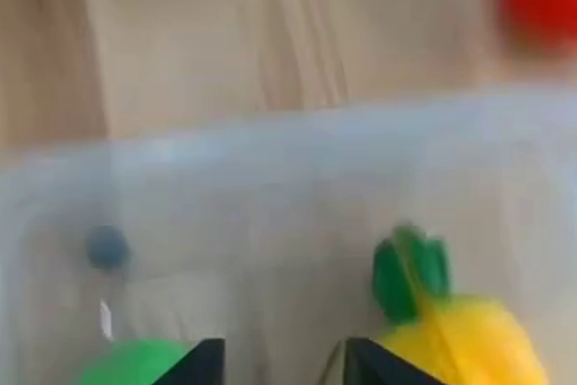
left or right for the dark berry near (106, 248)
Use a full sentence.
Measured against the claw, the dark berry near (106, 248) lies left.
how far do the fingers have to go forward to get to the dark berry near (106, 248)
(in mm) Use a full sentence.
Moving straight along its axis, the tool tip reaches the level of the dark berry near (106, 248) after 90 mm.
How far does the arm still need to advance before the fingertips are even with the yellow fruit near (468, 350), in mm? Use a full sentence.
The approach-axis offset between the TCP and the yellow fruit near (468, 350) is 32 mm.
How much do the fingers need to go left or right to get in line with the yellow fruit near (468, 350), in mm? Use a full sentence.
The off-center distance of the yellow fruit near (468, 350) from the gripper centerline is 48 mm to the right.
